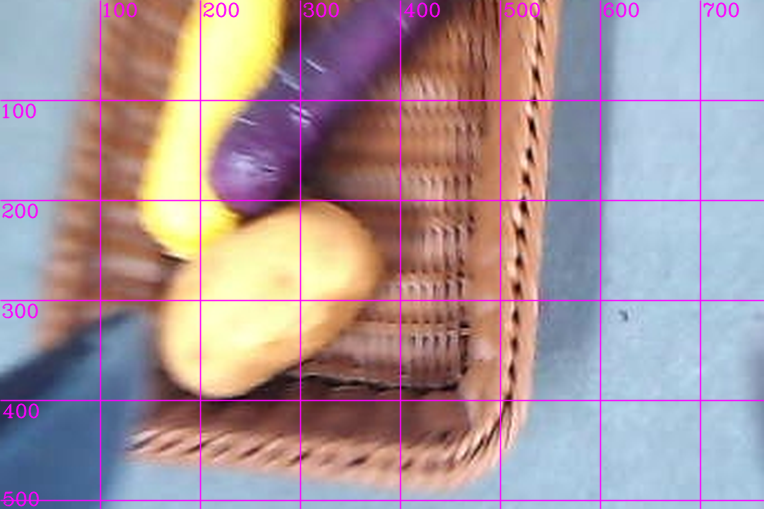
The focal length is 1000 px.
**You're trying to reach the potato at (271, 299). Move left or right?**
left

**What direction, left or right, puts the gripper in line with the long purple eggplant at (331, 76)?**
left

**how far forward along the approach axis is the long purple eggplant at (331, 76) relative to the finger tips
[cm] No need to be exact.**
25

